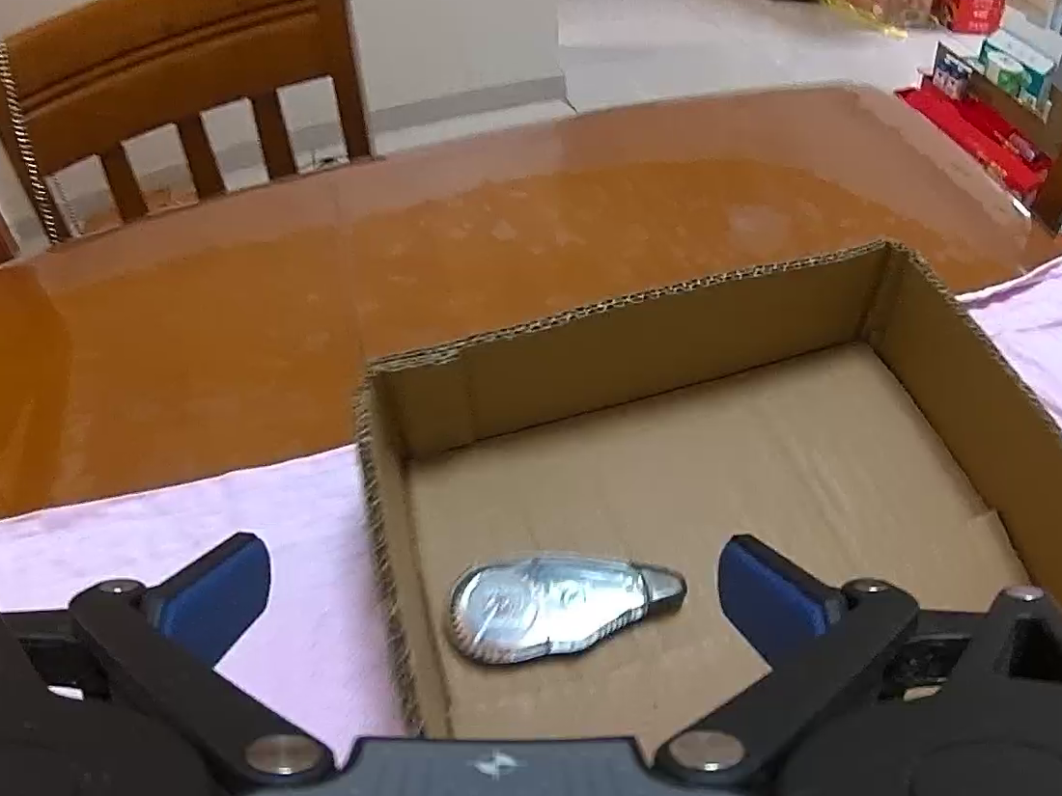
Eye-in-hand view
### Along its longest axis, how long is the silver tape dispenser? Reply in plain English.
Estimated 0.088 m.

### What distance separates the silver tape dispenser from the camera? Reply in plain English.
0.248 m, roughly.

